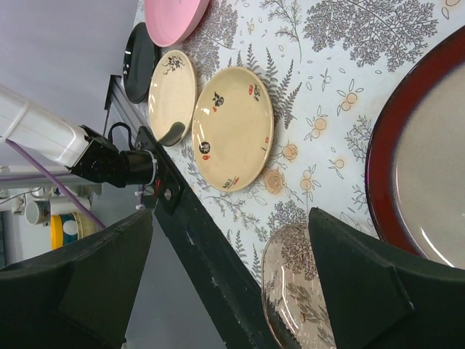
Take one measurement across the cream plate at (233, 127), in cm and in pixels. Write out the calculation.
Real size ≈ 14.9 cm
Opposite edges: (233, 67), (233, 191)
Size in the image = 191 − 67 = 124 px
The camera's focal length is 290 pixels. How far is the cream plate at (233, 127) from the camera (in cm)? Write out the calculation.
Depth = focal length × real size ÷ size in the image = 290 × 14.9 ÷ 124 = 34.8 cm
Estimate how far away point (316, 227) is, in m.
0.136
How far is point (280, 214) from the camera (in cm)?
31.4
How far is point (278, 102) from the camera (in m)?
0.311
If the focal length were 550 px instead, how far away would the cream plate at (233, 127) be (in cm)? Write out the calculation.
Depth = focal length × real size ÷ size in the image = 550 × 14.9 ÷ 124 = 66.1 cm
